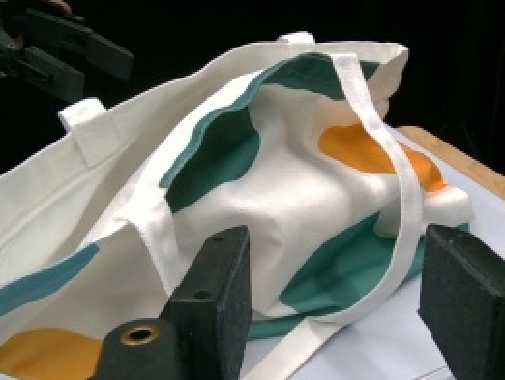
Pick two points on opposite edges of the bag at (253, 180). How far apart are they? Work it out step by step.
Real span ~ 38.1 cm
Endpoints: (20, 379), (406, 50)
Span in pixels = sqrt((406 - 20)**2 + (379 - 50)**2) = 507 px
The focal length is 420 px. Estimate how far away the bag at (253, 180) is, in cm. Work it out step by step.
Depth = focal length * real span / span in pixels = 420 * 38.1 / 507 = 31.6 cm
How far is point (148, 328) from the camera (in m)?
0.066
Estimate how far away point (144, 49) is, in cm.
93.7
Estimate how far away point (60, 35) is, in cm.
34.3
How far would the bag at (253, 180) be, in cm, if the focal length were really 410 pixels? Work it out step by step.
Depth = focal length * real span / span in pixels = 410 * 38.1 / 507 = 30.8 cm
